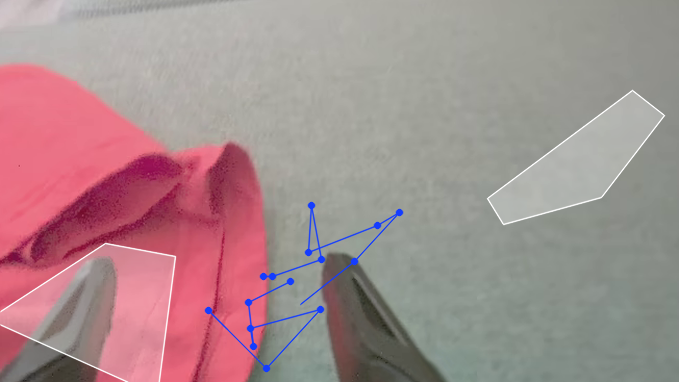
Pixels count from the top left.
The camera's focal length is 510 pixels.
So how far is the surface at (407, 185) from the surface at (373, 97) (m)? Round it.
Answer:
0.07
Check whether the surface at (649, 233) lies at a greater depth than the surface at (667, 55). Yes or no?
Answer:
no
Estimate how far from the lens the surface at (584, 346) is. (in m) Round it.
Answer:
0.16
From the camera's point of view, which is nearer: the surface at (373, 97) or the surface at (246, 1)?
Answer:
surface at (373, 97)
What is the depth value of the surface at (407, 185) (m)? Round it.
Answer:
0.21
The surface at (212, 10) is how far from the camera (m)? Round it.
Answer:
0.38
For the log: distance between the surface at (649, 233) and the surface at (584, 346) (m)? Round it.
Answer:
0.06
